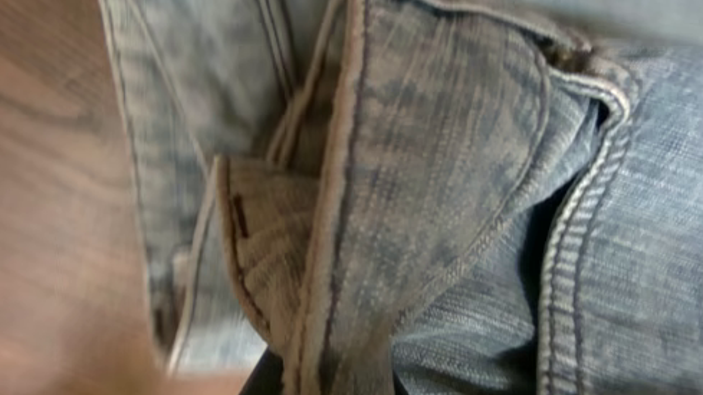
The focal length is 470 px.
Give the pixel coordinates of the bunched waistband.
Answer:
[360,262]

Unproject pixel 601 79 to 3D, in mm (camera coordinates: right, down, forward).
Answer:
(87, -41, 165)

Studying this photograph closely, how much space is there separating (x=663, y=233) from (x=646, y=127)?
0.150 feet

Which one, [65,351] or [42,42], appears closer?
[42,42]

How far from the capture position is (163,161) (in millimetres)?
168

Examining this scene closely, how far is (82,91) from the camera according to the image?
158mm

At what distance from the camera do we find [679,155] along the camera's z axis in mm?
184

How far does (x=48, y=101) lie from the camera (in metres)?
0.158

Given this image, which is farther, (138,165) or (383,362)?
(138,165)

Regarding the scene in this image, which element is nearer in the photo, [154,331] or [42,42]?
[42,42]

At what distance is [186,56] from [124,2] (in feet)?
0.081

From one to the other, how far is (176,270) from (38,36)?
0.316ft

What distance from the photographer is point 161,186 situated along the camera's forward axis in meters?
0.171

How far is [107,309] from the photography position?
0.654 ft

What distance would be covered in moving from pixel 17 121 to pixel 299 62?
0.336ft

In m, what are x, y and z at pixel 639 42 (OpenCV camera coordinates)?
(0.105, -0.057, 0.174)

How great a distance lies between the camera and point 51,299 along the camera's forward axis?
193mm

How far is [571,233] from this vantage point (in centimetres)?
18.3
